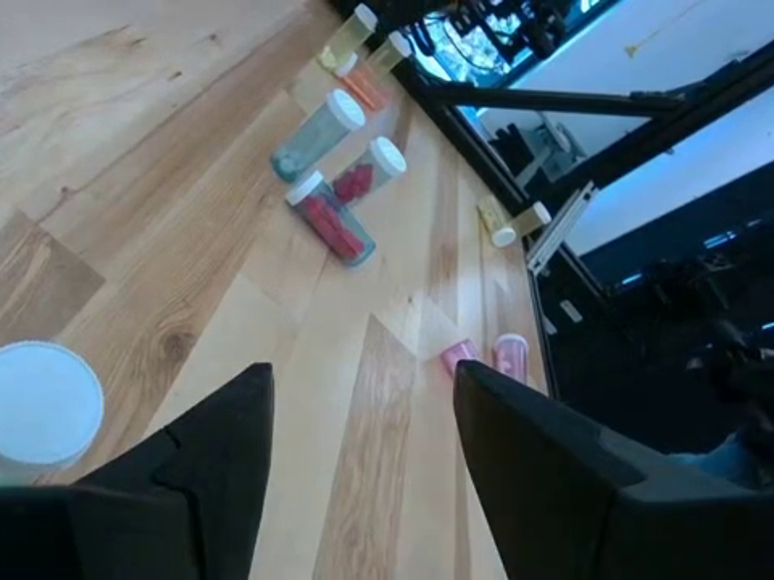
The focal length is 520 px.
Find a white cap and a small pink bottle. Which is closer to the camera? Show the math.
White cap: at (341, 103), depth: about 30.5 cm
Small pink bottle: at (510, 345), depth: about 43.4 cm
Comparison: 30.5 < 43.4
Answer: white cap
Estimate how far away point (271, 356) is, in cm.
25.1
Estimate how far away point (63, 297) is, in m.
0.188
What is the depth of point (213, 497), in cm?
6.5
